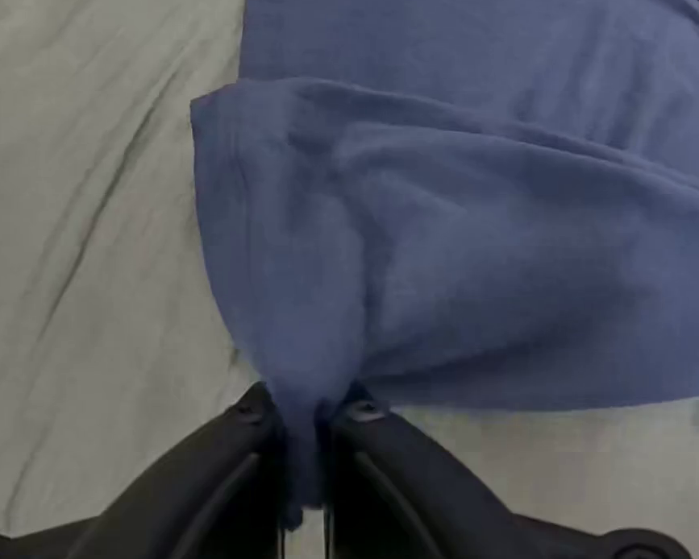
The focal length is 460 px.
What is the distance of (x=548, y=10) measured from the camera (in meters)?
0.241

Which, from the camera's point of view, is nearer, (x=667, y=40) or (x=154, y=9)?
(x=154, y=9)

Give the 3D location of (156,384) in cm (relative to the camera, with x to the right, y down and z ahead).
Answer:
(-6.7, 3.9, 15.1)

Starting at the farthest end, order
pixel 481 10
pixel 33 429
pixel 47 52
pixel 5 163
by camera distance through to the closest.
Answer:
pixel 481 10 → pixel 47 52 → pixel 5 163 → pixel 33 429

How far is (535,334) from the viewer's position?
16.2 cm

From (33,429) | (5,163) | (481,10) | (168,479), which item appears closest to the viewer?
(168,479)

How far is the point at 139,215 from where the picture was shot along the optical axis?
6.62 inches

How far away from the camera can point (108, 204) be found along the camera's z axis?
0.548 ft

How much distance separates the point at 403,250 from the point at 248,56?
0.399 ft

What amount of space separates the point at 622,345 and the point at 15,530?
24.1 centimetres

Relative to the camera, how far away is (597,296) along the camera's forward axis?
0.165 m

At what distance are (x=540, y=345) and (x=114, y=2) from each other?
0.272m

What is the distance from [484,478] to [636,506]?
8.2 cm

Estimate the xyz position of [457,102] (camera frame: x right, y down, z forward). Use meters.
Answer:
(0.053, -0.083, 0.204)

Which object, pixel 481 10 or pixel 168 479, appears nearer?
pixel 168 479

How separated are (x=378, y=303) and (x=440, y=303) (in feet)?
0.072

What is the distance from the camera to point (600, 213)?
0.175 metres

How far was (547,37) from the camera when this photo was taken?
0.231m

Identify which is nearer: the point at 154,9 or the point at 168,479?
the point at 168,479

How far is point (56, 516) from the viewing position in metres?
0.130

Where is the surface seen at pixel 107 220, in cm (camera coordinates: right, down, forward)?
(-9.7, -2.1, 16.5)

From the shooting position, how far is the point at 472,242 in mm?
168

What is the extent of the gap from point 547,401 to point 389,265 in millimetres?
82
